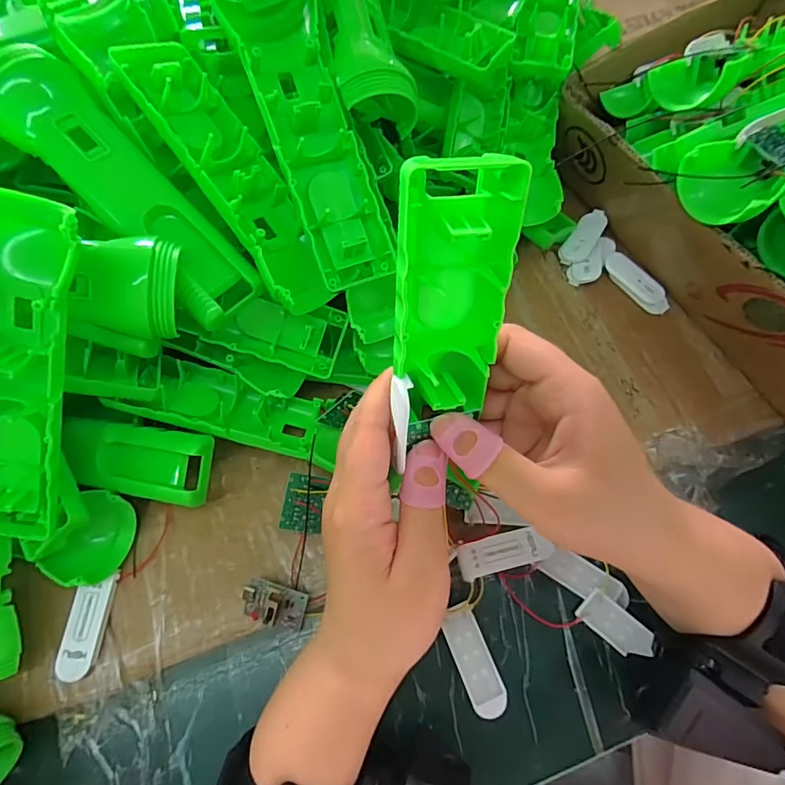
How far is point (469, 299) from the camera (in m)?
0.16
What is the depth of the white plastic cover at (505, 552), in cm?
27.2
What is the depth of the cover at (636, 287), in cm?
34.5
